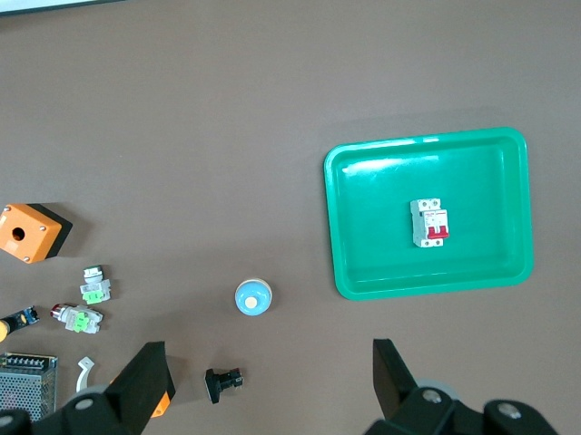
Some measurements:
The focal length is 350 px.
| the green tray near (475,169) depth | 600 millimetres |
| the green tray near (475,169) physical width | 333 millimetres |
